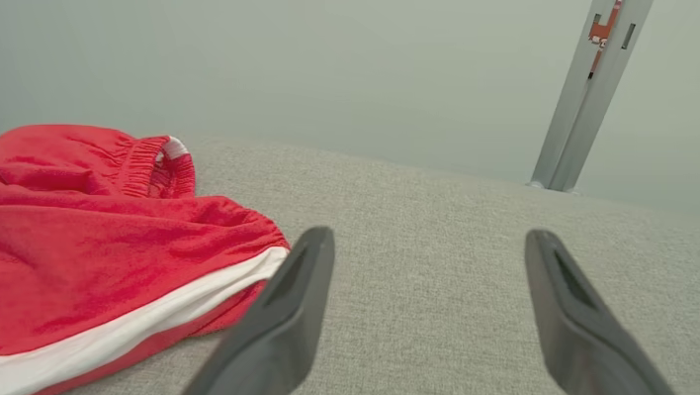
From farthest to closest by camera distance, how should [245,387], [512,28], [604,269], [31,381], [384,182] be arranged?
1. [512,28]
2. [384,182]
3. [604,269]
4. [31,381]
5. [245,387]

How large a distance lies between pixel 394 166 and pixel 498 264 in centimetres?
16.8

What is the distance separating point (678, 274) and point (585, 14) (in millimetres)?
435

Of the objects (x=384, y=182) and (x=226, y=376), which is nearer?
(x=226, y=376)

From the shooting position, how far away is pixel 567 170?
29.09 inches

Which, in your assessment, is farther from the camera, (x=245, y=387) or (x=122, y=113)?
(x=122, y=113)

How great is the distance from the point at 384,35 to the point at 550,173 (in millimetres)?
337

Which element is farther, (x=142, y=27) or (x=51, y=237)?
(x=142, y=27)

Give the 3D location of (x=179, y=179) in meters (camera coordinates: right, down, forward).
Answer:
(-0.120, -0.012, 0.362)

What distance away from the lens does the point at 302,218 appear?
1.116 ft

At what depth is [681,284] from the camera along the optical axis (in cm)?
31.7

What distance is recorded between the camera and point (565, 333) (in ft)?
0.24

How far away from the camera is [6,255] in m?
0.24

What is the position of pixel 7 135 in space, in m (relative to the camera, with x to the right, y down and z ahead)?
(-0.199, -0.036, 0.306)

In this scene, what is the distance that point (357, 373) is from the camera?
0.758ft

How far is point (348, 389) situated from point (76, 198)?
162 mm

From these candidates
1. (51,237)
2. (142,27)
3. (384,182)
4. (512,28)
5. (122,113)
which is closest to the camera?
(51,237)

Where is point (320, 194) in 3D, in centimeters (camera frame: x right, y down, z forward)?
(-2.1, -0.2, 37.5)

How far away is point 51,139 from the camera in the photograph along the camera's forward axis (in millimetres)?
315

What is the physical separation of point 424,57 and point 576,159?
0.949 ft

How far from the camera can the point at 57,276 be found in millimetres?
238

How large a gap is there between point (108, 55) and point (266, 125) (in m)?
0.24

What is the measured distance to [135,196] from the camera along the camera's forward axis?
0.29 meters
